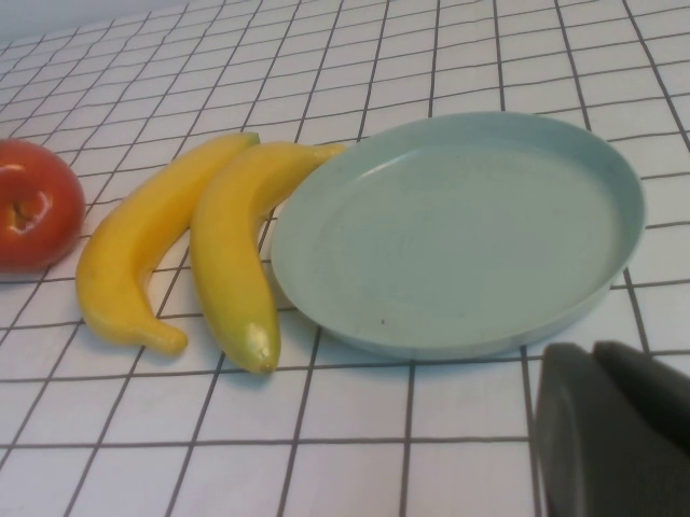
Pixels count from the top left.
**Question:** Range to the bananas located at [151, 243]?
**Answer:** Maybe 36 centimetres.

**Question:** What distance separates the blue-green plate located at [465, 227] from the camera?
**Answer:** Maybe 33 centimetres.

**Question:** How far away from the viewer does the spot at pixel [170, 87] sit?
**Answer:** 58 centimetres.

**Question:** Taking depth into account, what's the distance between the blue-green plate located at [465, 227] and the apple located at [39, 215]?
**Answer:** They're about 25 centimetres apart.

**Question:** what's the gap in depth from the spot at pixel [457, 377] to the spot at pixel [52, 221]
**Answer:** 12 centimetres behind.

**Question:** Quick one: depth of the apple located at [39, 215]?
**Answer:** That's 38 centimetres.

